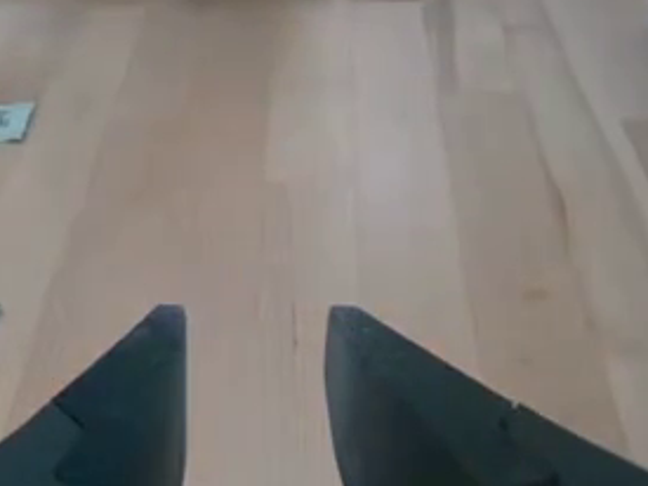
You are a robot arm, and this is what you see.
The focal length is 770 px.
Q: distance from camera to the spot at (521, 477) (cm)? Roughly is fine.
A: ~7 centimeters
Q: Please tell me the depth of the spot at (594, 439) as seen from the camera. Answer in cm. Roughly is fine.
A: ~31 centimeters
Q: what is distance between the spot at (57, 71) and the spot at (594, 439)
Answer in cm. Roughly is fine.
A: ~37 centimeters
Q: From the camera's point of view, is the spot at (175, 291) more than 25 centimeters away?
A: Yes
